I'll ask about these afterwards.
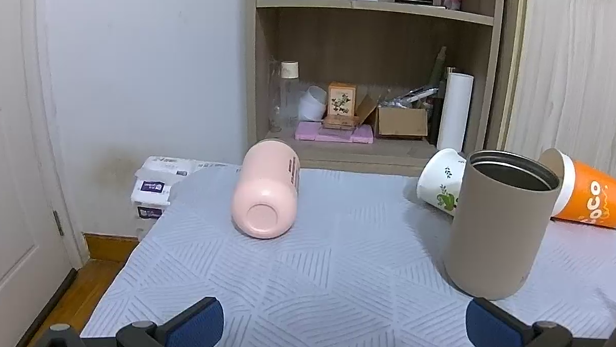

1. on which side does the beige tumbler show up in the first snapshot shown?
right
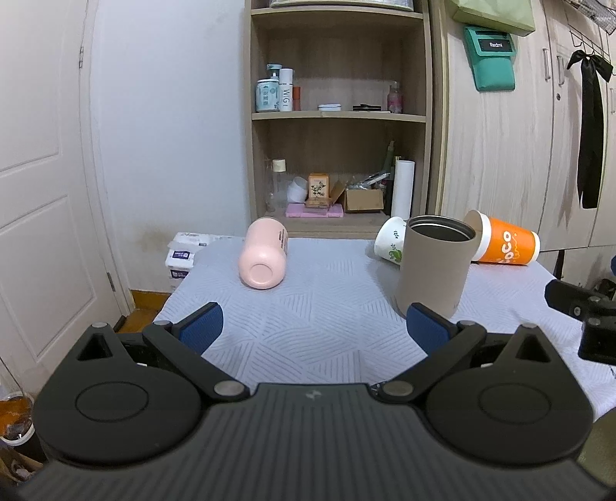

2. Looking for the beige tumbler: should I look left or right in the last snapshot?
right
